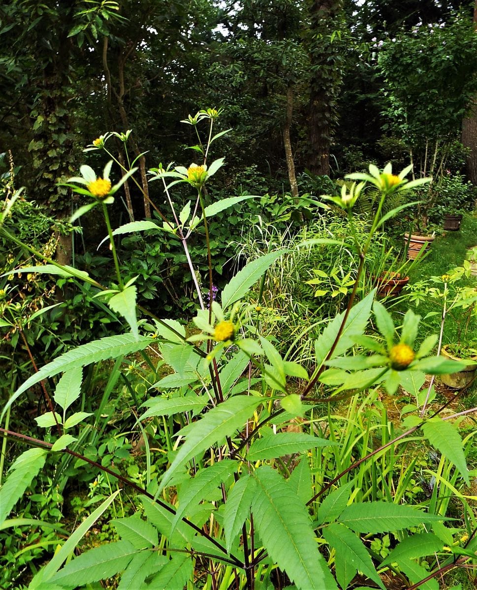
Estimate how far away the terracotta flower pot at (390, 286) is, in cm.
283.4
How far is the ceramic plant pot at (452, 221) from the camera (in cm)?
595.3
